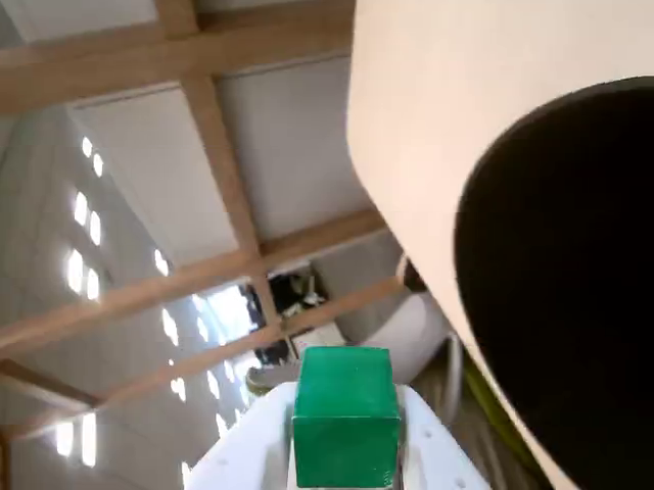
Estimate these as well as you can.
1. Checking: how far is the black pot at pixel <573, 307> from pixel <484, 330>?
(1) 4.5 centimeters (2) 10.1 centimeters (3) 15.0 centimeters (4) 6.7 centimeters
(1)
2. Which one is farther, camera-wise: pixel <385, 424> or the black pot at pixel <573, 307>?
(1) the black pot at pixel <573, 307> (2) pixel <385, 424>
(1)
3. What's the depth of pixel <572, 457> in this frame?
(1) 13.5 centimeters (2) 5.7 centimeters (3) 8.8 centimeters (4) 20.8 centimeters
(1)
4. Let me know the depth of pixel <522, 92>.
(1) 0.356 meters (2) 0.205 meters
(2)
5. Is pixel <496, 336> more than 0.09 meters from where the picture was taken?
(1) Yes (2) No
(1)
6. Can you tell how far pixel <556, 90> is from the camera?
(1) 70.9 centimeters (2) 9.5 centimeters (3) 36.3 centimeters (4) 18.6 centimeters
(4)
